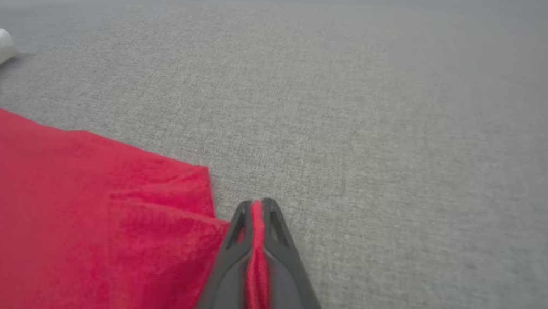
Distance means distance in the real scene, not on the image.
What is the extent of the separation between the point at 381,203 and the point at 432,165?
0.031 metres

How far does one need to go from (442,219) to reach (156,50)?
7.35 inches

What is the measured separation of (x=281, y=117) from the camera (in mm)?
134

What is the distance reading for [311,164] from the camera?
11.4cm

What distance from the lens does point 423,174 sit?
0.367ft

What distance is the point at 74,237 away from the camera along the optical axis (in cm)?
8.7

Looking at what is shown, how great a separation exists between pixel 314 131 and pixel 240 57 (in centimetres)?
7.9

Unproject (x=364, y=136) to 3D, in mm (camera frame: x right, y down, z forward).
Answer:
(40, -8, 126)

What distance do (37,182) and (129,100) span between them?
0.061 m

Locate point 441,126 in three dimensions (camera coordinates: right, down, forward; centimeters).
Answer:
(7.7, -1.2, 13.1)

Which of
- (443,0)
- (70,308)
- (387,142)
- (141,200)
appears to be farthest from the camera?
(443,0)

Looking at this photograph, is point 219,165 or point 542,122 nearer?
point 219,165

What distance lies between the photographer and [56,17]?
24.5 cm

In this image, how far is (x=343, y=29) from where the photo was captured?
0.667ft

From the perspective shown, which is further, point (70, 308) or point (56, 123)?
point (56, 123)

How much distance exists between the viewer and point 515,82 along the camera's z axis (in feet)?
0.521

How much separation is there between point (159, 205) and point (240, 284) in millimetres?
48

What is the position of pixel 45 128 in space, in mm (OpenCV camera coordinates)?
(-113, -13, 126)

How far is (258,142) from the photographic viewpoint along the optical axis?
0.402 feet

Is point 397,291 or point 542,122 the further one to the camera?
point 542,122

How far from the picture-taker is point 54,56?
184 millimetres

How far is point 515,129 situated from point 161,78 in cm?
18.2

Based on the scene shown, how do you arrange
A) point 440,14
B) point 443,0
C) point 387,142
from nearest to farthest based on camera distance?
1. point 387,142
2. point 440,14
3. point 443,0
